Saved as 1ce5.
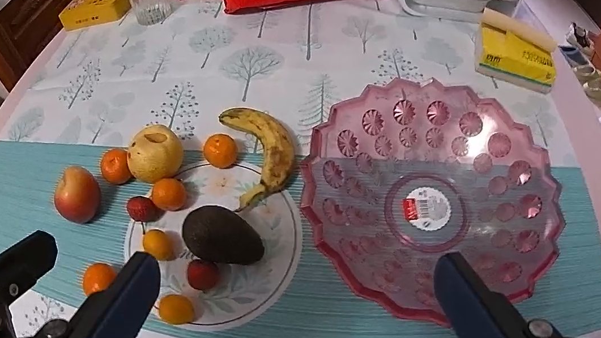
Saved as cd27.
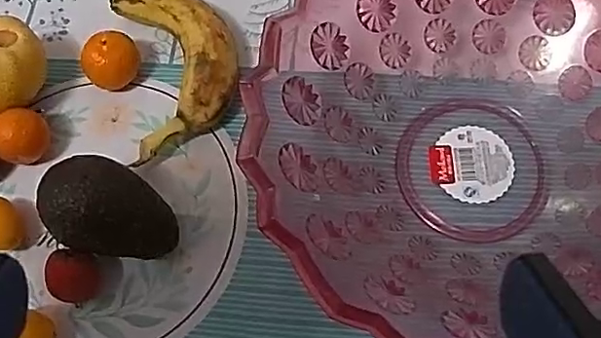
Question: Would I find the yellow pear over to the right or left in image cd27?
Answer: left

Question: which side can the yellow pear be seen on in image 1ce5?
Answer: left

